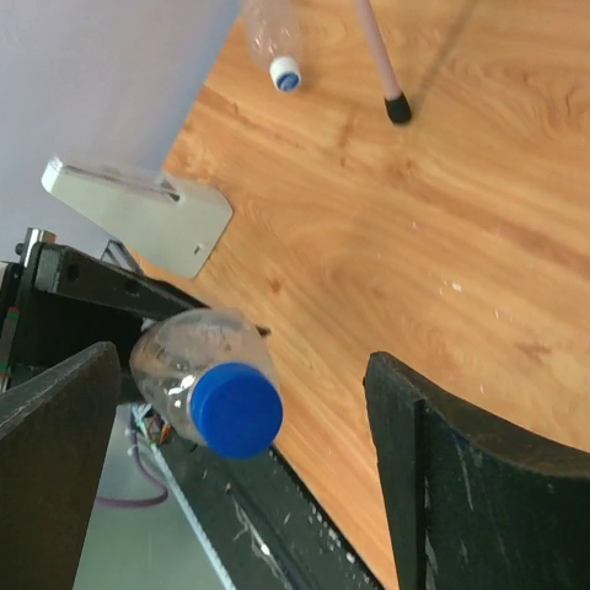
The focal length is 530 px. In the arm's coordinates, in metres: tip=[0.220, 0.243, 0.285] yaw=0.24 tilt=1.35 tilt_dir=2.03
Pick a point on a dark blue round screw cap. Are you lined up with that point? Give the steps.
Dark blue round screw cap: at (236, 411)
Where the gripper would land, going straight down: (559, 434)
Gap right in the image ≈ -0.021 m
Gap up in the image ≈ -0.011 m, ignoring height (the point only appears above the landing spot because of the viewpoint)
Image right, in the arm's axes = (cos(yaw), sin(yaw)) = (cos(0.24), sin(0.24)) = (0.971, 0.238)
Image up, in the arm's axes = (-sin(yaw), cos(yaw)) = (-0.238, 0.971)
Move = gap right · image right + gap up · image up = -0.021 · (0.971, 0.238) + (-0.011) · (-0.238, 0.971) = (-0.018, -0.016) m
Goal = tip + move = (0.220, 0.243) + (-0.018, -0.016) = (0.202, 0.227) m
Distance to move = √((-0.018)² + (-0.016)²) = 0.024 m
Lined up (within 0.02 m)? 0.024 ≥ 0.02, so no
